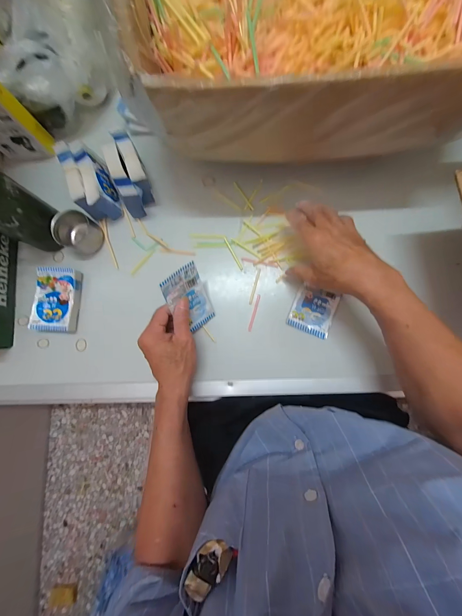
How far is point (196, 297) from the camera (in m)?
0.40
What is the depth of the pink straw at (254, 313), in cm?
43.6
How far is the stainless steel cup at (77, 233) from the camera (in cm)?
44.5
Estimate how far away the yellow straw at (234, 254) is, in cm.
44.9
